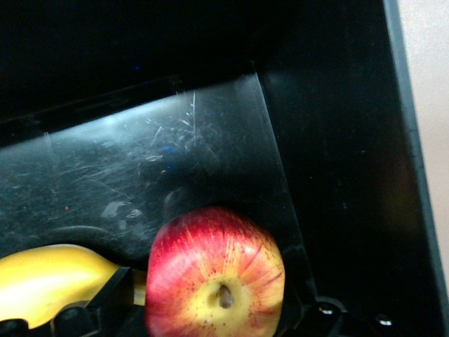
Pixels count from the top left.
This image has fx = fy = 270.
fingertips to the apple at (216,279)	5.3 cm
